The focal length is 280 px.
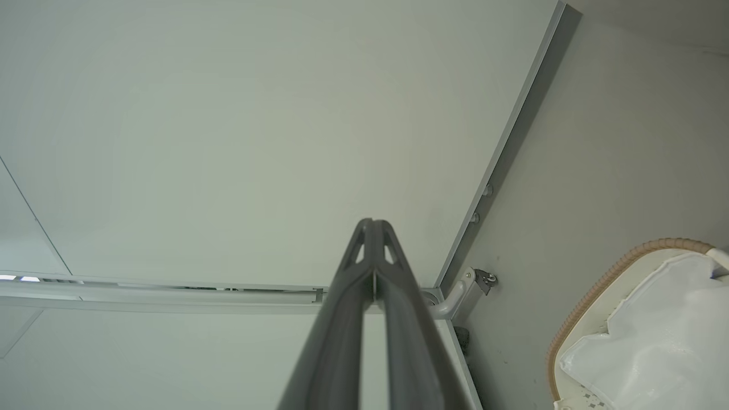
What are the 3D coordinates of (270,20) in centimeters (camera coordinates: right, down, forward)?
(-16.9, -32.9, 49.2)

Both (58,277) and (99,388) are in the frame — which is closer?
(99,388)

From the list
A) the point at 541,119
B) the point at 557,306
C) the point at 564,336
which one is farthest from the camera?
the point at 541,119

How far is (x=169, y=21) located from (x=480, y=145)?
2.190 ft

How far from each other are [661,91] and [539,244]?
0.334 m

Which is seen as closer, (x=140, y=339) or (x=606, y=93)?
(x=606, y=93)

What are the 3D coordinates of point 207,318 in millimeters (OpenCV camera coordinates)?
(-402, 294, 700)

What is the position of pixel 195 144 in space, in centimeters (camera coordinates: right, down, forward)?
(-36.4, -12.6, 59.3)

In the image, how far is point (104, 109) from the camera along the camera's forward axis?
1.694 ft

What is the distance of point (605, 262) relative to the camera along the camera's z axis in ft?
1.476

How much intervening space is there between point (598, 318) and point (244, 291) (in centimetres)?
79.4

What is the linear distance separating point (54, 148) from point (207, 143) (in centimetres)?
30.6

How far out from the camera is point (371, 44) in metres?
0.524

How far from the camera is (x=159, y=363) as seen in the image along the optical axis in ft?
1.961

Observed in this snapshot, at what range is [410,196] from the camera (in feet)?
2.374

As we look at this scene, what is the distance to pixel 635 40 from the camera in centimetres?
41.7

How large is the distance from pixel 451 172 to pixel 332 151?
0.294 meters

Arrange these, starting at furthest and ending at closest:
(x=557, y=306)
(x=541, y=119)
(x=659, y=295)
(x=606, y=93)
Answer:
(x=541, y=119), (x=557, y=306), (x=606, y=93), (x=659, y=295)

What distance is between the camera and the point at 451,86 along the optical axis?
1.884 ft

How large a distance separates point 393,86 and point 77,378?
0.882 meters

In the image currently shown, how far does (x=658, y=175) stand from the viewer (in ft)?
1.249

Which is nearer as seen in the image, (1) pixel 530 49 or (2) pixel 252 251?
(1) pixel 530 49

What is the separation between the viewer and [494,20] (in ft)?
1.669
